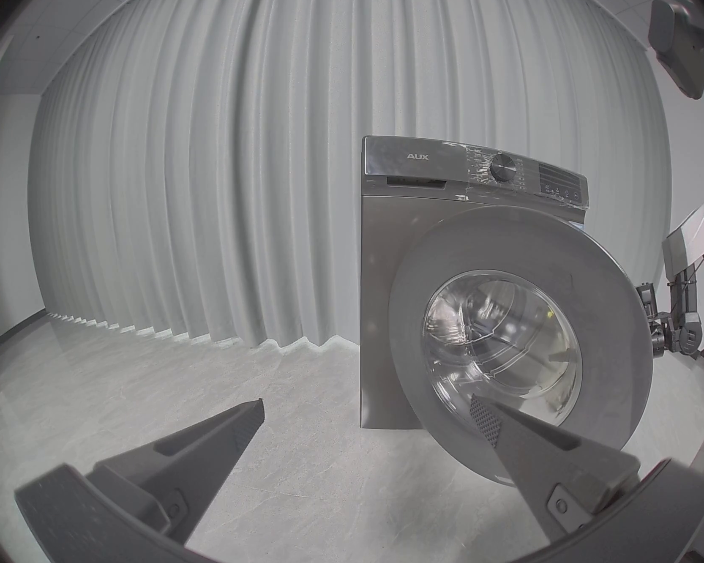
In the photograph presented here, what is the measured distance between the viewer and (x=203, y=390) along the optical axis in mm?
796

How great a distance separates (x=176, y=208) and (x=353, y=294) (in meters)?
1.026

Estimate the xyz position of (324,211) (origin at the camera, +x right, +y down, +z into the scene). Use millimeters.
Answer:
(-125, -316, 978)

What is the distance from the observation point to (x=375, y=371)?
56.1cm

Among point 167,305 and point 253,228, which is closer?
point 253,228

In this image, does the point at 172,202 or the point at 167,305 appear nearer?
the point at 172,202

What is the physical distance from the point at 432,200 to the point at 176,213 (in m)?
1.213

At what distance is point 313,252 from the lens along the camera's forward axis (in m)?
0.990

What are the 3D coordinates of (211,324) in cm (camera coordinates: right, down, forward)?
(-79.6, 23.4, 111.0)

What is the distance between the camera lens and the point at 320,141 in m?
0.869

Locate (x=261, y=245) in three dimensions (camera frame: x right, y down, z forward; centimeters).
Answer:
(-42.5, -17.0, 99.5)

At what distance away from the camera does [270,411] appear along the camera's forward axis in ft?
2.390

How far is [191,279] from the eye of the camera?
1073 mm

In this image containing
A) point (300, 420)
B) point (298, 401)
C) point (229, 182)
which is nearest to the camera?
point (300, 420)

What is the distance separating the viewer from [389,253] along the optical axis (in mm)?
466

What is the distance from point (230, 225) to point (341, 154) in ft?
1.954

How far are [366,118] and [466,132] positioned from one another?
46.2 centimetres

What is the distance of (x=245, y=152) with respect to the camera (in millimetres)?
880

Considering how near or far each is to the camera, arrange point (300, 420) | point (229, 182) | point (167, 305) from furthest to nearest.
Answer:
point (167, 305), point (229, 182), point (300, 420)

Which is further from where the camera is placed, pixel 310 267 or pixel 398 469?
pixel 310 267

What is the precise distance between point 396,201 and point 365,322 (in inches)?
11.14

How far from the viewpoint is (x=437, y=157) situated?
391 millimetres

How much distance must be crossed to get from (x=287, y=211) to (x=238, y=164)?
32.5cm
